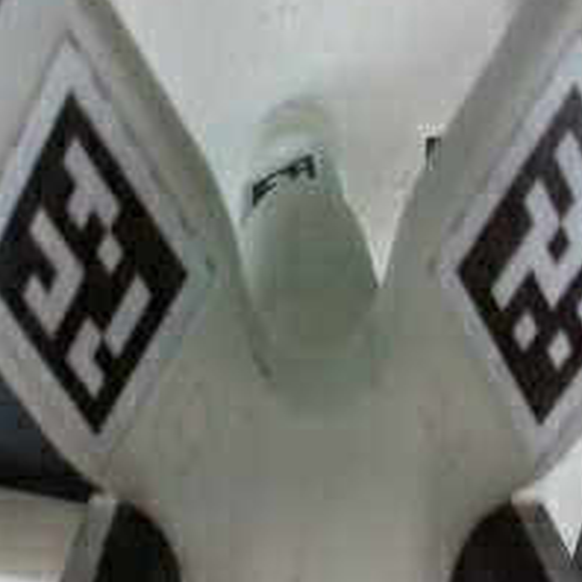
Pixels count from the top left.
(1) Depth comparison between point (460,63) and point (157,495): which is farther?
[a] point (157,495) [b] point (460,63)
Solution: [b] point (460,63)
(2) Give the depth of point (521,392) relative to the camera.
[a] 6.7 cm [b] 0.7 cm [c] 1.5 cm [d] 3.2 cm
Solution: [a] 6.7 cm
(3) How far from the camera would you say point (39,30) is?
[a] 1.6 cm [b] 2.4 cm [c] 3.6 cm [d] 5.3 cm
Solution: [d] 5.3 cm
